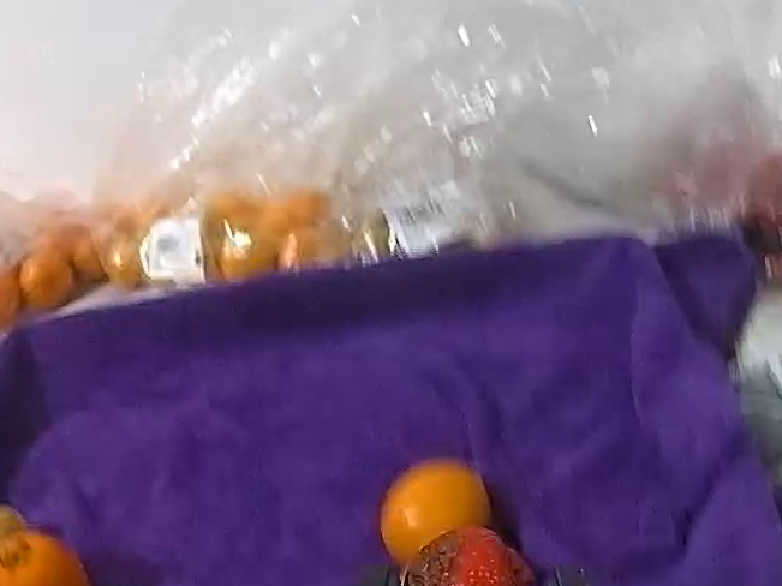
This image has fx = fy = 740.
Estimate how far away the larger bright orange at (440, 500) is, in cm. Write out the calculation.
Actual size ≈ 3.4 cm
Endpoints: (381, 530), (481, 480)
Size in pixels = √((481 - 381)² + (530 - 480)²) = 112 px
Depth = focal length · actual size / size in pixels = 740 · 3.4 / 112 = 22.5 cm
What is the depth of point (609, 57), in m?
0.29
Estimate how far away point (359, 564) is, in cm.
23.6
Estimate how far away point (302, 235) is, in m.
0.40
